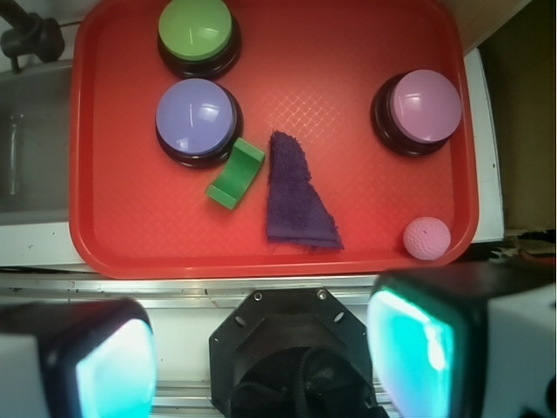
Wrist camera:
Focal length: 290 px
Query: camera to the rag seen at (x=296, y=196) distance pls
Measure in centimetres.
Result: 27.7 cm
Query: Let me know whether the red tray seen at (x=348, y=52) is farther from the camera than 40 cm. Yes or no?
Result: No
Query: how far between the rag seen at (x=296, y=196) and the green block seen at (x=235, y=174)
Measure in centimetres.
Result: 6.3 cm
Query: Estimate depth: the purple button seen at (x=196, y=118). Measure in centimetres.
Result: 25.8 cm
